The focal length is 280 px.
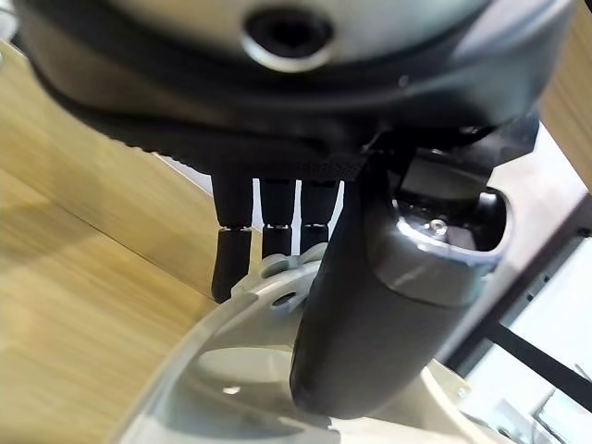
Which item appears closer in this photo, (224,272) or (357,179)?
(357,179)

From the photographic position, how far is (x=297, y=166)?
74 millimetres

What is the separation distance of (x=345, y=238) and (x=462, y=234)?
2.3 centimetres

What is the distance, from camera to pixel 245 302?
112 mm

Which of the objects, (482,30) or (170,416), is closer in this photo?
(482,30)

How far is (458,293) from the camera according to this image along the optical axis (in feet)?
0.187

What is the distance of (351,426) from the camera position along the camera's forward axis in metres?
0.112

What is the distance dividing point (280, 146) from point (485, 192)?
4.6 cm

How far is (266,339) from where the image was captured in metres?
0.128

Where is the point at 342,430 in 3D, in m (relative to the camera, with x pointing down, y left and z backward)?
(0.078, -0.013, -0.110)

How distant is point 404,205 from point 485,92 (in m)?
0.024

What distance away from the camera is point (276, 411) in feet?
0.400

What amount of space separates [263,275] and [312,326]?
0.143ft

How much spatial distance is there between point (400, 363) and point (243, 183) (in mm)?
102

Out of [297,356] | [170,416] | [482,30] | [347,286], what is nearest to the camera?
[482,30]

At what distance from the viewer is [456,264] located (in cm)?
5.4

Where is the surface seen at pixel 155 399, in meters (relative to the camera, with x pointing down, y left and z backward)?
(0.074, 0.068, -0.124)

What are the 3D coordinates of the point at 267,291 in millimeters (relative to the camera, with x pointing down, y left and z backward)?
(23, 16, -109)

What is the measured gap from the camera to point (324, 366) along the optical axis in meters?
0.078

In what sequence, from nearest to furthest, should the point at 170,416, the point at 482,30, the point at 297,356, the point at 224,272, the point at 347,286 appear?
the point at 482,30
the point at 347,286
the point at 297,356
the point at 170,416
the point at 224,272

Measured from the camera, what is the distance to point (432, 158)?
5.6 centimetres
